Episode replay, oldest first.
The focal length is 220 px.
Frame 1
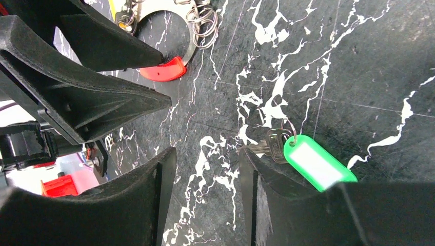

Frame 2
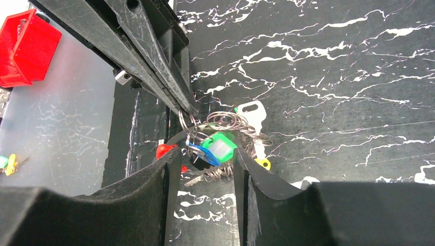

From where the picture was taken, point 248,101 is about 33 centimetres away.
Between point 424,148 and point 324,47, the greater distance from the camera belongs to point 324,47.
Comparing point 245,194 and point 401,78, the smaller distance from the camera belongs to point 245,194.
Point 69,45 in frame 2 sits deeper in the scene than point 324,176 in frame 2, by 30 centimetres.
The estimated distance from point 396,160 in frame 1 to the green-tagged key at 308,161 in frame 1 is 4 centimetres.
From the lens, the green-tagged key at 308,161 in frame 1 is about 14 centimetres away.
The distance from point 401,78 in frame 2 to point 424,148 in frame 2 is 9 centimetres.
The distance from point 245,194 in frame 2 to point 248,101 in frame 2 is 26 centimetres.
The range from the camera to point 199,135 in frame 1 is 22 centimetres.
